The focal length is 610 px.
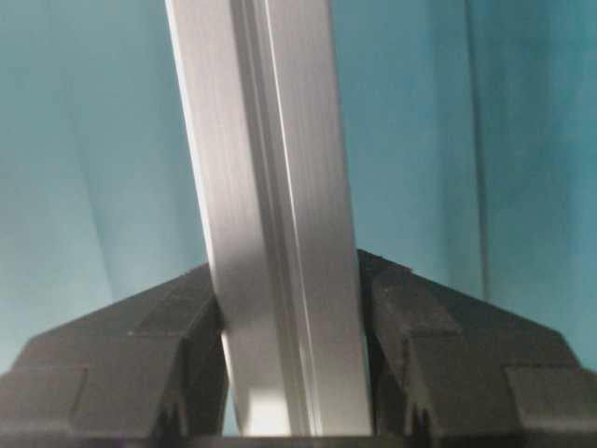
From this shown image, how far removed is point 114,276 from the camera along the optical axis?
1.706 ft

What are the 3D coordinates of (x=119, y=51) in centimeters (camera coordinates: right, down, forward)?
(-13.8, -14.3, 47.8)

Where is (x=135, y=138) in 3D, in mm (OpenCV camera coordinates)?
(-130, -77, 496)

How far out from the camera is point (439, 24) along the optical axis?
1.559ft

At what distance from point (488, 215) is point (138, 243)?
29.9 centimetres

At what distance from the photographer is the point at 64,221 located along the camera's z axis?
0.50 meters

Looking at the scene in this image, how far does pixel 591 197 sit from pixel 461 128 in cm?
12.9

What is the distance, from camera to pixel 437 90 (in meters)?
0.49

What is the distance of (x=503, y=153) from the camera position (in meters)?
0.50

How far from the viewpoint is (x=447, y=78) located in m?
0.49

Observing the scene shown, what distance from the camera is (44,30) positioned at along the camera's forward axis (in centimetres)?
45.7

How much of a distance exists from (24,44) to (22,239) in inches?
6.18

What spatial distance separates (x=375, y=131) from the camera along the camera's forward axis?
0.50 m

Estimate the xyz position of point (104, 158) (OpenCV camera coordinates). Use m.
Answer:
(-0.156, -0.061, 0.498)

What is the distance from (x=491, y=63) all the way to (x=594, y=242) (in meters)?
0.18

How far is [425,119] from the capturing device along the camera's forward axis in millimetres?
495

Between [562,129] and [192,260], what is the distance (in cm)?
32.6

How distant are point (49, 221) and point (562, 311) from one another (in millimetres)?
453
